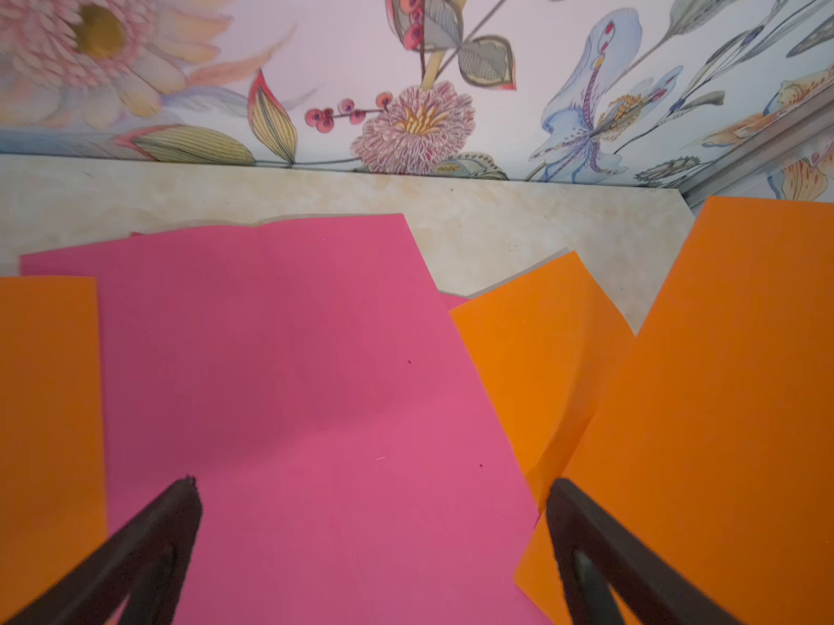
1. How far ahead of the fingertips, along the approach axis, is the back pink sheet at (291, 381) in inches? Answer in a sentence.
It's 3.1 inches.
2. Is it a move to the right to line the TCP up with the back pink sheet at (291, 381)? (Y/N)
N.
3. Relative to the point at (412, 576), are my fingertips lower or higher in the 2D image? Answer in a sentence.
The fingertips are higher in the 2D image.
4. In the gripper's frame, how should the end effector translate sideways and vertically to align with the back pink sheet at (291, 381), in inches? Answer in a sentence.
It's 1.6 inches to the left and 1.0 inches down.
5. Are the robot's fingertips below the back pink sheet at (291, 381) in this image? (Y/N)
Y.
